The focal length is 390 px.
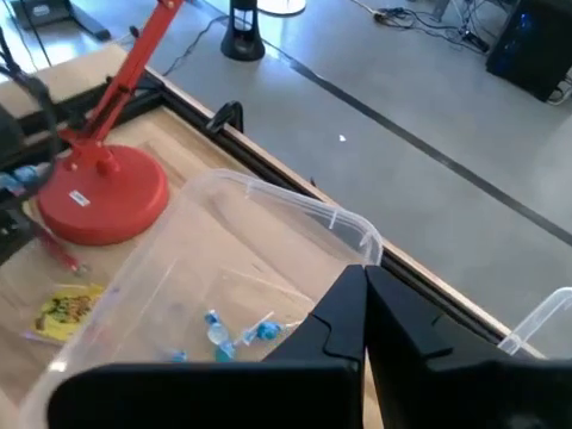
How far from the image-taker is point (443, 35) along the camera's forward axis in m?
2.750

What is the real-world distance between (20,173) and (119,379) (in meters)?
0.584

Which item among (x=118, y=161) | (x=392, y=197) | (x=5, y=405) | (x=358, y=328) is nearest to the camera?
(x=358, y=328)

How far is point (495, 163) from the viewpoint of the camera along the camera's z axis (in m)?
1.962

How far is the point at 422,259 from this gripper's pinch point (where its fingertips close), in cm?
156.0

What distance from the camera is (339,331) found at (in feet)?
0.218

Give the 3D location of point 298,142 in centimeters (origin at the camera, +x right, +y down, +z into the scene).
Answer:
(6.7, -35.1, 189.9)

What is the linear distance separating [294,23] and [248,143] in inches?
90.53

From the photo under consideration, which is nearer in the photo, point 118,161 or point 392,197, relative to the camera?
point 118,161

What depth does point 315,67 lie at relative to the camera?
2305 mm

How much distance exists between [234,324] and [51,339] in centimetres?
18.0

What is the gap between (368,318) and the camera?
0.270ft

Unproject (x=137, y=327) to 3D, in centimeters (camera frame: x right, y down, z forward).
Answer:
(-15.7, 12.1, 43.5)

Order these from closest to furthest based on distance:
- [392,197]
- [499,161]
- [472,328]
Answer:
1. [472,328]
2. [392,197]
3. [499,161]

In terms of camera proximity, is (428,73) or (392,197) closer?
(392,197)

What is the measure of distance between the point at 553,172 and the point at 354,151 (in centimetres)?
113.6

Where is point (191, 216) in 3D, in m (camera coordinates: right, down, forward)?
(-0.122, 0.002, 0.526)

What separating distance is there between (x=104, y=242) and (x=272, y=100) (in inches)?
67.68

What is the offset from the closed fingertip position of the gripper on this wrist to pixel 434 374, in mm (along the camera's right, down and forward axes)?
(-2, 4, -54)

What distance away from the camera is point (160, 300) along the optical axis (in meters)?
0.454

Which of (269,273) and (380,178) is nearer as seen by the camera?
(269,273)

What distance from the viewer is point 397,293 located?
0.083m

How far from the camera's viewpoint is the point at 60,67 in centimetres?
67.0

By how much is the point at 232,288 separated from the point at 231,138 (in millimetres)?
243

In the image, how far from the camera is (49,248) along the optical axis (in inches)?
18.92

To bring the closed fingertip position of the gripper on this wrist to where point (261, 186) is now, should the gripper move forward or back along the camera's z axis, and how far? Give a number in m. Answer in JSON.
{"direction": "forward", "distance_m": 0.267}

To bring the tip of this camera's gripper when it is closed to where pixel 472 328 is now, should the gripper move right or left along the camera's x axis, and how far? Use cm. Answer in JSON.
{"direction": "right", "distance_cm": 20.5}
